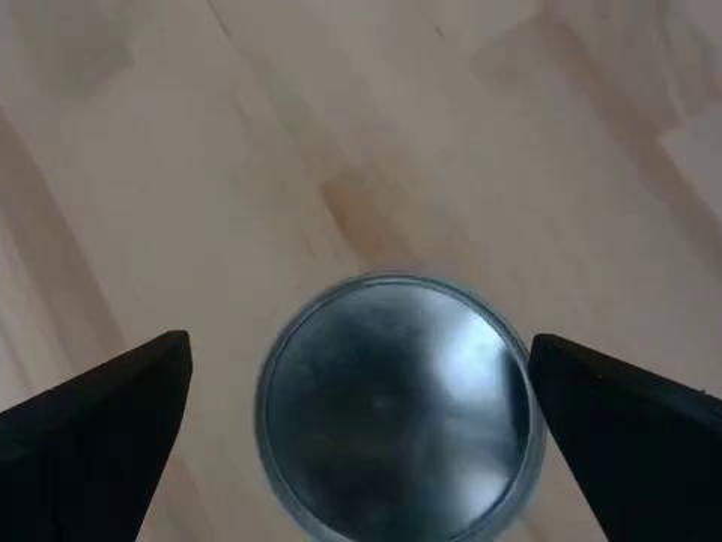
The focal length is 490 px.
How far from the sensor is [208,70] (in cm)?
23.1

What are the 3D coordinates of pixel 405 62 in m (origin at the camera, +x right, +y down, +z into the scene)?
(0.020, -0.098, 0.231)

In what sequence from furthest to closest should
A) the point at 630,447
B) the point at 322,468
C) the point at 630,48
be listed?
1. the point at 630,48
2. the point at 322,468
3. the point at 630,447

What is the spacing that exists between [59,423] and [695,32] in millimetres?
288

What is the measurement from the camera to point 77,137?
0.23 m

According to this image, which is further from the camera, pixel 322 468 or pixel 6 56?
pixel 6 56

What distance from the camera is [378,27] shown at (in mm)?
233

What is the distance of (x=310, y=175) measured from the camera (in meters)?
0.22

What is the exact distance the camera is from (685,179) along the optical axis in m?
0.22

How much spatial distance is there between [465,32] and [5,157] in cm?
23.0

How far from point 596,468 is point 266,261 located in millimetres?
158

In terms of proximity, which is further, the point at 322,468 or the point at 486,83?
the point at 486,83

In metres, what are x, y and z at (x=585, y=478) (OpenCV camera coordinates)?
(0.042, 0.039, 0.093)

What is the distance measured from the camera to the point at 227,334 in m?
0.21

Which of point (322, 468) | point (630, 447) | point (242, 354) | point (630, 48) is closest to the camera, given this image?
point (630, 447)

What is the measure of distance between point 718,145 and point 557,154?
7.0cm

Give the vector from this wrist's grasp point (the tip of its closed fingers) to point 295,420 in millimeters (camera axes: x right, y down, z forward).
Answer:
(-19, 16, 8)

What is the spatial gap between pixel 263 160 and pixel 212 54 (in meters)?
0.06

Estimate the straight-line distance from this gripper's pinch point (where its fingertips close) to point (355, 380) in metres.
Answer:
0.01

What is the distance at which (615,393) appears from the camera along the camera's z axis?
0.09 meters

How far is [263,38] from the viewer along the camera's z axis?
0.23m

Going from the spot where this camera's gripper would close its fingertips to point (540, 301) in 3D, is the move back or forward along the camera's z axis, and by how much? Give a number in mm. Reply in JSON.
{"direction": "forward", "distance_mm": 104}

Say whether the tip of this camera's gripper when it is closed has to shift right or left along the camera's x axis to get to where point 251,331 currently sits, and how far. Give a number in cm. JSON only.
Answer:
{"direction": "left", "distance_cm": 5.1}

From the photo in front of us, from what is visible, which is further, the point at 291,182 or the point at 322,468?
the point at 291,182

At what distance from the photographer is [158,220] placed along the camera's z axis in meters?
0.22

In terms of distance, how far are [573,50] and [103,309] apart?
0.25 metres

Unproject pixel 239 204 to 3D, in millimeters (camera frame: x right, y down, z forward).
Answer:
(-56, -31, 221)
